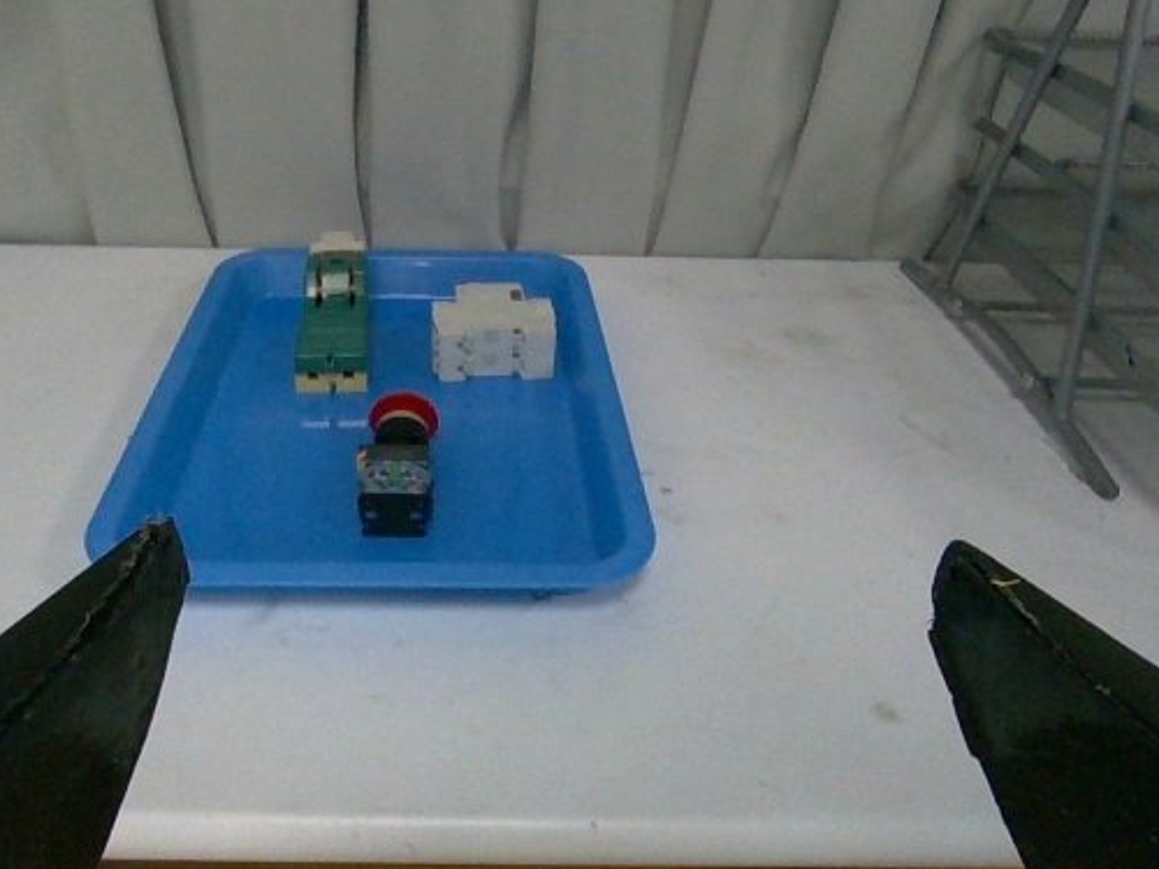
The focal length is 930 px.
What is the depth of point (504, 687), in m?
0.399
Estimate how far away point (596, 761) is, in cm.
36.9
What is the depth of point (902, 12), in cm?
61.1
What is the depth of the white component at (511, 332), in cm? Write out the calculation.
Physical size ≈ 7.7 cm
Opposite edges: (432, 332), (555, 332)
Size in the image = 555 - 432 = 123 px
Depth = focal length * physical size / size in the image = 930 * 7.7 / 123 = 58.2 cm
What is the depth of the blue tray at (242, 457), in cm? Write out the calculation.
Physical size ≈ 26.2 cm
Opposite edges: (143, 419), (625, 422)
Size in the image = sqrt((625 - 143)^2 + (422 - 419)^2) = 482 px
Depth = focal length * physical size / size in the image = 930 * 26.2 / 482 = 50.6 cm
